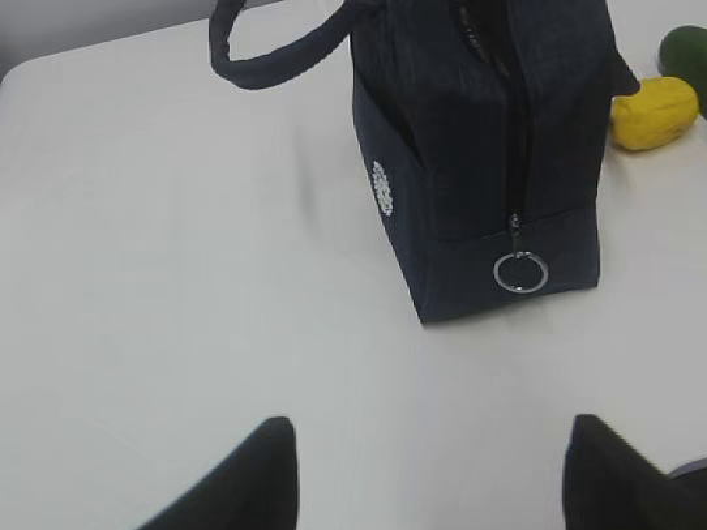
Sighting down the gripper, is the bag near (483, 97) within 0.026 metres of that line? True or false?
False.

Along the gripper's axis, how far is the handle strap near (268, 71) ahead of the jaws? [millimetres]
Approx. 247 millimetres.

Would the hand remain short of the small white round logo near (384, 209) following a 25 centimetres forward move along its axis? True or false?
True.

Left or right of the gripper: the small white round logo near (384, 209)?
Left.

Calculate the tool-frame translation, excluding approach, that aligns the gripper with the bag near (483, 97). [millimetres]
Right: 27 millimetres; up: 50 millimetres.

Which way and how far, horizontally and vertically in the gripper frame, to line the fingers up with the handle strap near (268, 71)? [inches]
Left: 3.2 inches; up: 2.3 inches.

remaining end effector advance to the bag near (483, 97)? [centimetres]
Approx. 21.3 centimetres.

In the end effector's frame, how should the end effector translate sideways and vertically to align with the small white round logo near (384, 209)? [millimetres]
Left: 27 millimetres; down: 31 millimetres.

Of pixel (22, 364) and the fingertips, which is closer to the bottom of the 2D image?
The fingertips.

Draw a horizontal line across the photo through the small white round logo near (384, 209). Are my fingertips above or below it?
Below.

